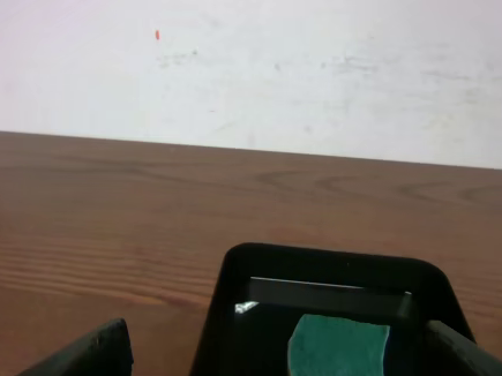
the small rectangular black tray near (x=239, y=290) forward separation from the gripper tips along the gripper's axis - 7.4 in
end-effector offset to the green wavy sponge near (x=342, y=363) - 1.7 in right, 4.9 in down, 4.0 in forward
left/right shift for the small rectangular black tray near (x=239, y=290) - 1.2 in left
